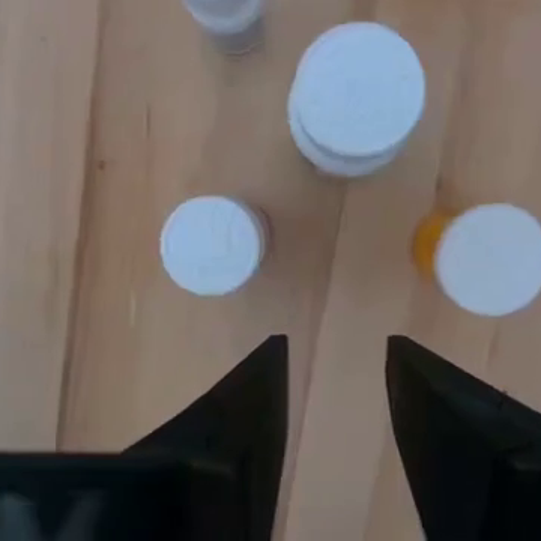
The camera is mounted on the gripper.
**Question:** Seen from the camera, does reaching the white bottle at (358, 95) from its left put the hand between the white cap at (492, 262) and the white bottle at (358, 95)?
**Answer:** No.

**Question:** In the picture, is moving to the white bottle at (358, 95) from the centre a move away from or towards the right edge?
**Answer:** Towards.

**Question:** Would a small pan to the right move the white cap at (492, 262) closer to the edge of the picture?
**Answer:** No.

